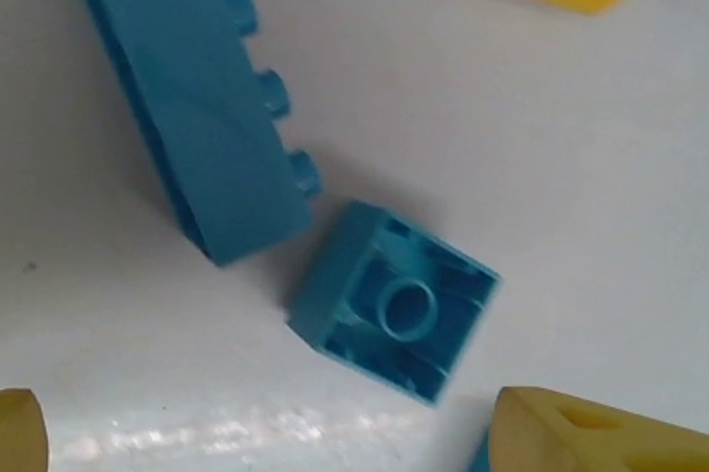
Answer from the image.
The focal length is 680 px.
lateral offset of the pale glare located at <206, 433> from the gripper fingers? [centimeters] 1.3 centimetres left
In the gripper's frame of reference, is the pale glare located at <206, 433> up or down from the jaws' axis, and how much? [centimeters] 4.6 centimetres down
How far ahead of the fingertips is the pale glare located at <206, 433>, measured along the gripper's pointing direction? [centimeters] 4.1 centimetres
